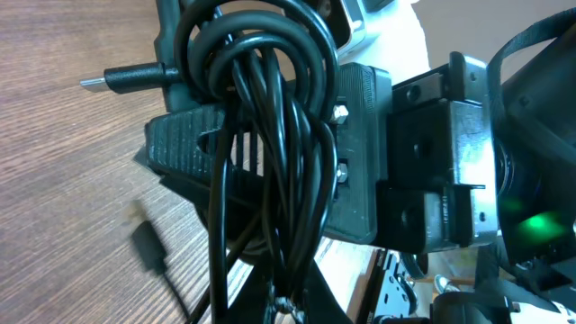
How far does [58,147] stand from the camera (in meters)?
0.224

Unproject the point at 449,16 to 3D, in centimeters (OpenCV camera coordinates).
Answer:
(33.3, -30.2, 59.7)

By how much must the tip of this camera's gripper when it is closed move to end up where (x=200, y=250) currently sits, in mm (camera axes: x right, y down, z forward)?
(-81, 48, 174)

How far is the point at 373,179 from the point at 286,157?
2.7 centimetres

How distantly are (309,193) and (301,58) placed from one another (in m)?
0.041

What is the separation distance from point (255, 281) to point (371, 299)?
0.387 m

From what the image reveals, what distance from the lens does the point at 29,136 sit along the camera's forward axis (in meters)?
0.213

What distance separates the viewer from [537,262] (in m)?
0.146

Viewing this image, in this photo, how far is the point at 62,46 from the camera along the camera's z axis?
25.4 cm

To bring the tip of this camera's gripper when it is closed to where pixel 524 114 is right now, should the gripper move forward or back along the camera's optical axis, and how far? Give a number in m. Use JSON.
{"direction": "forward", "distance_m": 0.035}

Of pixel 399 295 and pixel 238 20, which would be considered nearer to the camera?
pixel 238 20

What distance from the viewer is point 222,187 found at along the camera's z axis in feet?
0.281

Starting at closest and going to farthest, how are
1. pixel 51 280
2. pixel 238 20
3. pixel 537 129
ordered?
1. pixel 238 20
2. pixel 537 129
3. pixel 51 280

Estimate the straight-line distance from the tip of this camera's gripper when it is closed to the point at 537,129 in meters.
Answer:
0.125

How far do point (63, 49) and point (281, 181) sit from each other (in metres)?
0.279

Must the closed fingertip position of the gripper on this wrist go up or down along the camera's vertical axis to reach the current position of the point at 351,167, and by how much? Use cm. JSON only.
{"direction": "up", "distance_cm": 3.2}

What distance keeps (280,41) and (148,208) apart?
0.717 feet

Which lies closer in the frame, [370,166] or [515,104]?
[370,166]

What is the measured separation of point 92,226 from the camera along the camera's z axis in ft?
0.718

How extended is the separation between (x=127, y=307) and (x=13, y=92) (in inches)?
7.18

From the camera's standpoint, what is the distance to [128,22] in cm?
31.0

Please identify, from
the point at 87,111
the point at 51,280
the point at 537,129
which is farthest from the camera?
the point at 87,111

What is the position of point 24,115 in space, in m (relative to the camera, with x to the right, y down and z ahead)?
(-0.197, -0.035, 0.216)

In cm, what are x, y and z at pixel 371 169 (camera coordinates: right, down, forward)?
(2.5, 0.2, 9.0)

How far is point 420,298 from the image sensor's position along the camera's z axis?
450 mm

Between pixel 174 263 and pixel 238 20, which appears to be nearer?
pixel 238 20

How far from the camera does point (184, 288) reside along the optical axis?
0.811 ft
